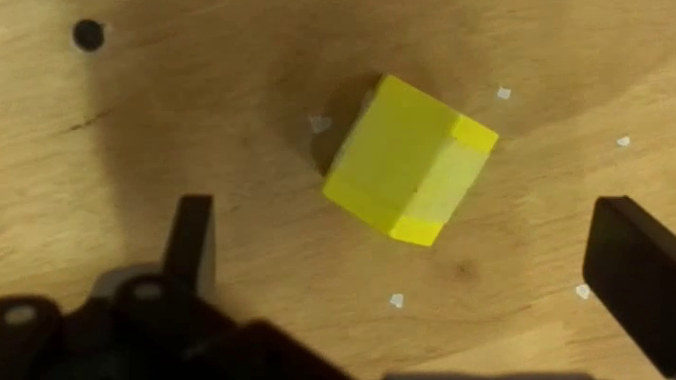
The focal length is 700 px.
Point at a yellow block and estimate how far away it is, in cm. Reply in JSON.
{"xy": [409, 160], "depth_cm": 19.9}
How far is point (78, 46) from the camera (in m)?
0.20
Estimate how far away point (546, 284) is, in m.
0.26
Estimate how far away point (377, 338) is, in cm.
25.0
